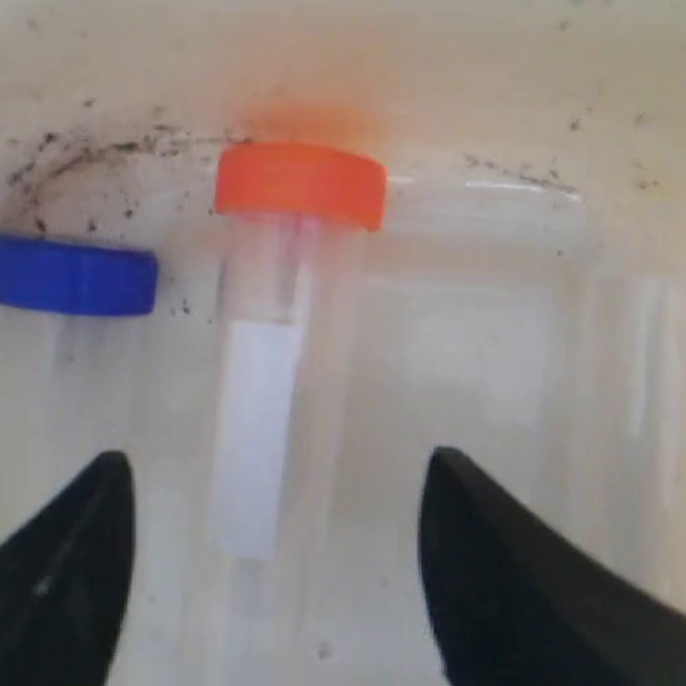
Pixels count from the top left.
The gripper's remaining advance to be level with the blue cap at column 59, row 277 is 4.1 cm.
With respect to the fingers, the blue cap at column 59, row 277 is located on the left.
